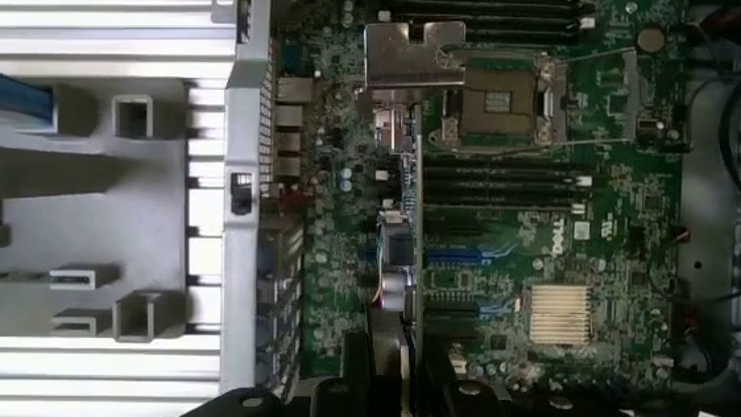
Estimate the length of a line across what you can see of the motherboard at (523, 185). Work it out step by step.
Physical span ≈ 28.9 cm
Opposite edges: (292, 181), (679, 189)
Span in the image = √((679 - 292)² + (189 - 181)²) = 387 px
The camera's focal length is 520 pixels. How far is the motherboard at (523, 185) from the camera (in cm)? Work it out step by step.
Depth = focal length · physical span / span in the image = 520 · 28.9 / 387 = 38.8 cm
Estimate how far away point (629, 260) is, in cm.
38.9
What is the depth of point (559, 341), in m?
0.388
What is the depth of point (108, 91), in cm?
41.1
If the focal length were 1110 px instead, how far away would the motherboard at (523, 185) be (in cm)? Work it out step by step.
Depth = focal length · physical span / span in the image = 1110 · 28.9 / 387 = 82.9 cm
